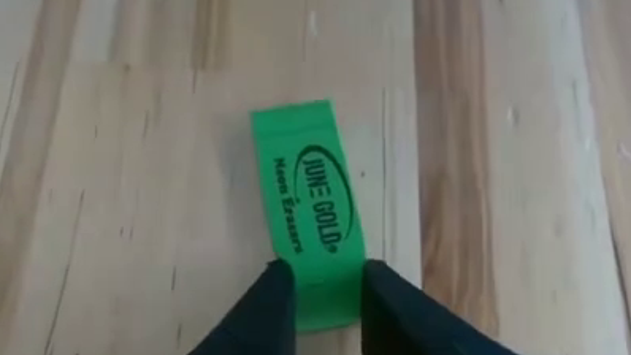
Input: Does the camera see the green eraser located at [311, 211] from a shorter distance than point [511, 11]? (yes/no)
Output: yes
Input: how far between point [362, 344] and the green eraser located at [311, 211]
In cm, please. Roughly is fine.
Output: approx. 3cm
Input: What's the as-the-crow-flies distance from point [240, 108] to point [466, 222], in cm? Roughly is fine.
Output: approx. 5cm
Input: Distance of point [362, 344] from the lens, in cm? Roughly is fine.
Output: approx. 10cm
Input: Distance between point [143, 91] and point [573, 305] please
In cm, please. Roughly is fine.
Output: approx. 10cm
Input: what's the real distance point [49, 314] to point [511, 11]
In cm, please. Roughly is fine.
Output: approx. 12cm
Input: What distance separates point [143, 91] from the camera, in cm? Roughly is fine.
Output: approx. 11cm
